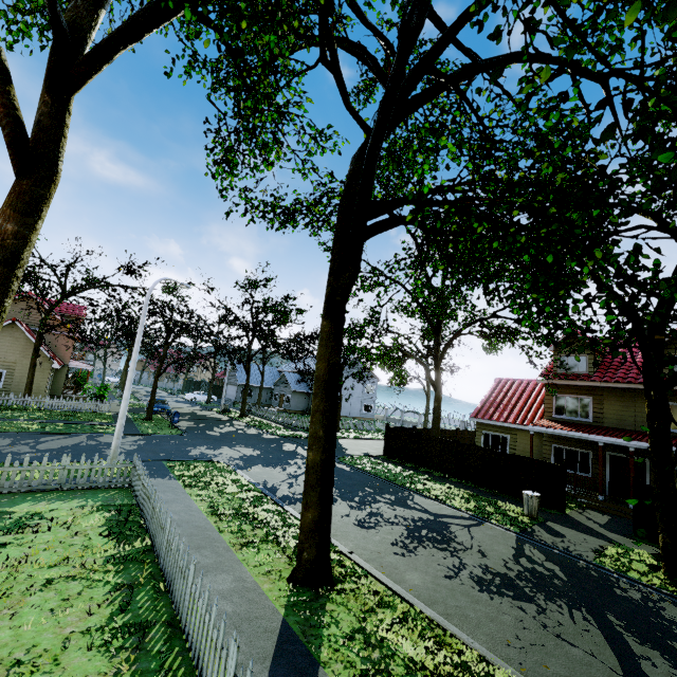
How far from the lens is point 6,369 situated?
26.9 meters

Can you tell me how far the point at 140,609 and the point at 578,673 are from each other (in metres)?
7.72

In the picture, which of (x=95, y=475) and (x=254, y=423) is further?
(x=254, y=423)

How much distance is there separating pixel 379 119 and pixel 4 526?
487 inches

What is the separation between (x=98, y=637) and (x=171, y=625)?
1.06m

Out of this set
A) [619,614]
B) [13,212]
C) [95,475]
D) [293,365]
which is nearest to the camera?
[619,614]

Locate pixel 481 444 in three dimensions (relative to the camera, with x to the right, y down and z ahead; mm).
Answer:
(10454, 7753, 24688)

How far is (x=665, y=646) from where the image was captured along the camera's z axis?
22.7 ft

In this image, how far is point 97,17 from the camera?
34.7ft

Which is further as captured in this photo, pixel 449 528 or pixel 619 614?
pixel 449 528

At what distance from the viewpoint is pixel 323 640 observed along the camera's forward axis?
580cm

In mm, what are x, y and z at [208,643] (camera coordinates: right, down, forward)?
(-1796, 4230, 4691)

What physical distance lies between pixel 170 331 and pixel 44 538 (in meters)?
23.1

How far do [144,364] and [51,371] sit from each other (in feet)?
172

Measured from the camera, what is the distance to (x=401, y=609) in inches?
269

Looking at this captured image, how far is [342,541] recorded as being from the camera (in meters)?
10.0

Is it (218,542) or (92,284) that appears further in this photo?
(92,284)

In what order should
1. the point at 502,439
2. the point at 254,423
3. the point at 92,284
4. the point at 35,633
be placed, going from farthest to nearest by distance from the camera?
the point at 254,423 → the point at 92,284 → the point at 502,439 → the point at 35,633

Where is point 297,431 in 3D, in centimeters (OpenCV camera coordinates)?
(-387, 879, 3216)

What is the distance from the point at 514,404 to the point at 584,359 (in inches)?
231

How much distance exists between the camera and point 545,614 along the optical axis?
7543mm

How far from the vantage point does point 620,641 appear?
6902mm

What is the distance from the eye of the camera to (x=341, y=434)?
33.2 metres
